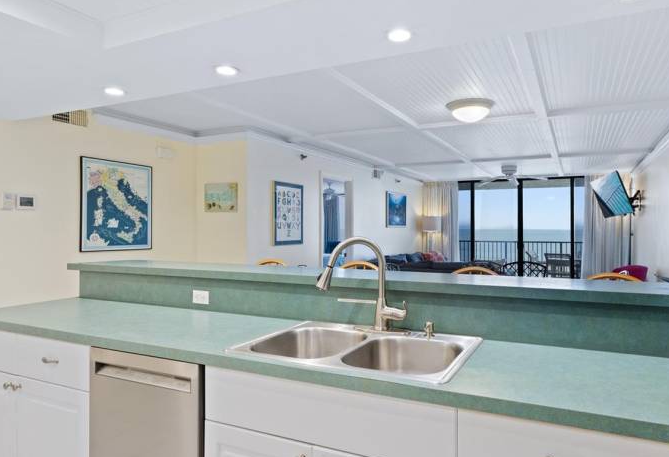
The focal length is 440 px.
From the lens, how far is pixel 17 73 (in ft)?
8.47

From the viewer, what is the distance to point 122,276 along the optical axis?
2.77 m

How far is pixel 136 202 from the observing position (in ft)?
14.9

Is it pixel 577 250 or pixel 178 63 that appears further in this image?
pixel 577 250

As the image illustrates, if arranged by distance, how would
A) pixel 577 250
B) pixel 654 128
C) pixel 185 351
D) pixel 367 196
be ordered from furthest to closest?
pixel 577 250 > pixel 367 196 > pixel 654 128 > pixel 185 351

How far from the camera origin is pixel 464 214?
389 inches

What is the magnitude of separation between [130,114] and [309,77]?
2029mm

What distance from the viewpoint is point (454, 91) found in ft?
10.9

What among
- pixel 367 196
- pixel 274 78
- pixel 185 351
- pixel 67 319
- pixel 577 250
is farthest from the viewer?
pixel 577 250

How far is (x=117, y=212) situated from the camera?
4387 millimetres

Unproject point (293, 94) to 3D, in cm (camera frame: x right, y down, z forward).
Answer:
(-31, -107, 360)

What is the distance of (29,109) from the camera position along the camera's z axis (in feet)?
10.9

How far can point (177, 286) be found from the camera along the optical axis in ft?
8.29

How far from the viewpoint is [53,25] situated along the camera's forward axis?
2.05m

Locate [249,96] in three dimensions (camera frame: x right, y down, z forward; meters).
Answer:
(-0.67, -1.07, 3.72)

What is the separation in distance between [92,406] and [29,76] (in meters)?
1.82

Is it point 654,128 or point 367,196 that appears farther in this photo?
point 367,196

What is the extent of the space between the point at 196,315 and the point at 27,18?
4.70ft

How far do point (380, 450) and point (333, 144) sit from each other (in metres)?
4.64

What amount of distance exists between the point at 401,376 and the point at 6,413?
6.25 feet

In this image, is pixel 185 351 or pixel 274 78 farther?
pixel 274 78

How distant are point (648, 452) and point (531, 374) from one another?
364 mm

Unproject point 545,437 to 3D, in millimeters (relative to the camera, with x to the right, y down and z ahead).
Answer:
(531, 525, 1060)
